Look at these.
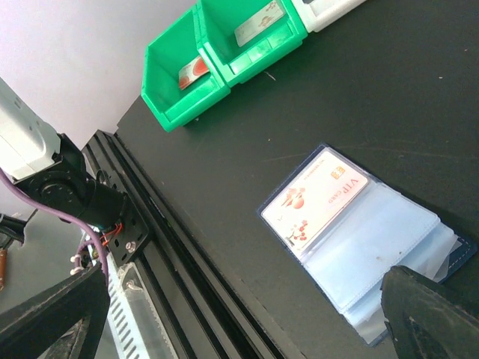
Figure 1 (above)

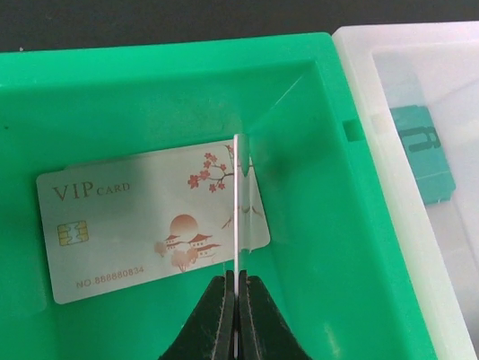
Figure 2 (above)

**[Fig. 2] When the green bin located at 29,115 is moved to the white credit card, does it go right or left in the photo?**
Right

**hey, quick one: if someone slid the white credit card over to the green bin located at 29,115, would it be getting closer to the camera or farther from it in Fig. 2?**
Closer

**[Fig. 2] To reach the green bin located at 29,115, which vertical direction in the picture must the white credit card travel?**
Up

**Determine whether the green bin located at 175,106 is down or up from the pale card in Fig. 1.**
Up

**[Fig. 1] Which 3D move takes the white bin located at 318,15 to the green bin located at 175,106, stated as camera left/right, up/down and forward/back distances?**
Left: 189 mm, down: 89 mm and forward: 86 mm

